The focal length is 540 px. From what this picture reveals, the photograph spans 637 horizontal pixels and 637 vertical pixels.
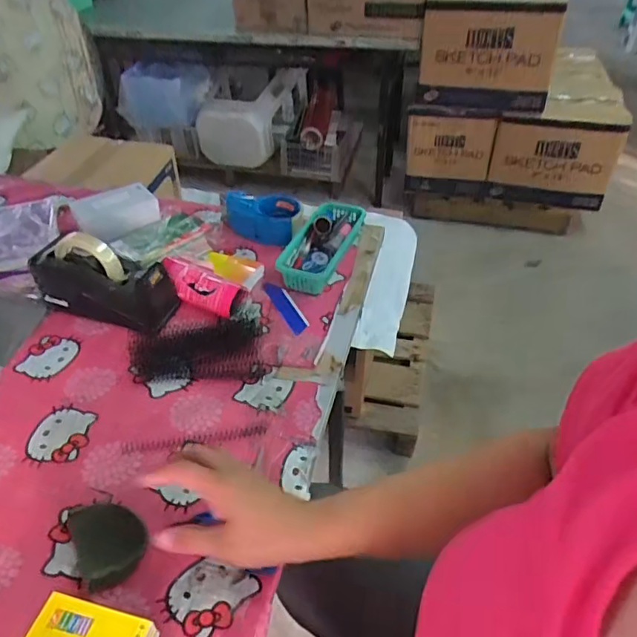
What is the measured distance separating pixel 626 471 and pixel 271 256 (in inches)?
29.34

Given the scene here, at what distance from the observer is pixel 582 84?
215.3cm

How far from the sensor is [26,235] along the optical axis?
0.919 metres

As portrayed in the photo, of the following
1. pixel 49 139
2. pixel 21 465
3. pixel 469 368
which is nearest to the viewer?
pixel 21 465

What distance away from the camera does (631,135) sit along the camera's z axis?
227.1cm

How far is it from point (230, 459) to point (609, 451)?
0.319m

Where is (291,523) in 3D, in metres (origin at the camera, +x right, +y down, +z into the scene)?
(-0.022, 0.164, 0.430)

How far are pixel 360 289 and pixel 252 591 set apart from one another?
51.7 centimetres

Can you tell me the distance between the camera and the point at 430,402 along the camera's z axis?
1.523 metres

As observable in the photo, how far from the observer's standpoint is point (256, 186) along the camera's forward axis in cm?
251.1

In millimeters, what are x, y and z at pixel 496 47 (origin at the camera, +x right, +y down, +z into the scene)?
(660, -1004, 1993)

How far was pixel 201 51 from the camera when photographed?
2.275 metres

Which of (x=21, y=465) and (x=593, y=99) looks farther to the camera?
(x=593, y=99)

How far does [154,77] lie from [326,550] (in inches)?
85.40

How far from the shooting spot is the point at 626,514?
0.218 m

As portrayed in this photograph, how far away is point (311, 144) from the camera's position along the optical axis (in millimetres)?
2185

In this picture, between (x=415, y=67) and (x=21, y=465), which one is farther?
(x=415, y=67)

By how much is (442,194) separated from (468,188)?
21.2 centimetres

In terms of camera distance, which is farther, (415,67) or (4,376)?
(415,67)

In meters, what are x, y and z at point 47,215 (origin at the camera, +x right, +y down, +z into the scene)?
(-0.515, -0.195, 1.019)

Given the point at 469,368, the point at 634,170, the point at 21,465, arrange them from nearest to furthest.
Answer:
1. the point at 21,465
2. the point at 469,368
3. the point at 634,170

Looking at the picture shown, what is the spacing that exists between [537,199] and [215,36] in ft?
4.782

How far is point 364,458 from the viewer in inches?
56.41
